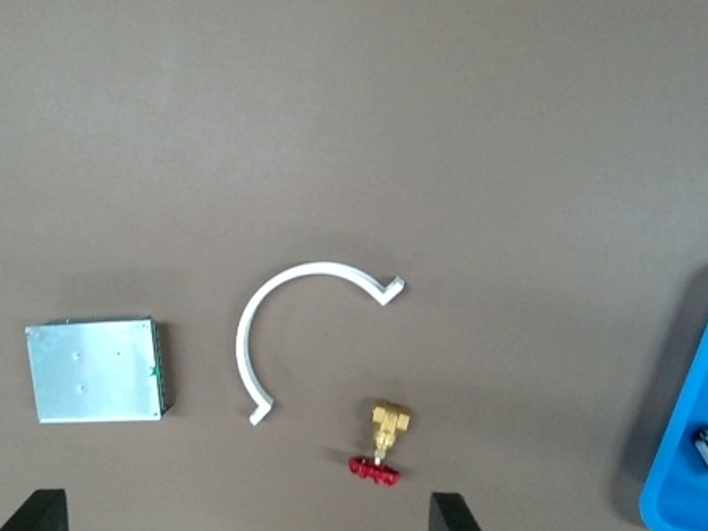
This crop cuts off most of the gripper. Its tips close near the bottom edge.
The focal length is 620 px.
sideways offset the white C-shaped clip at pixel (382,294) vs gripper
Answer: It comes to 3.8 inches right.
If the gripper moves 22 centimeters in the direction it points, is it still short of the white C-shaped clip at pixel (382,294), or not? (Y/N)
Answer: Y
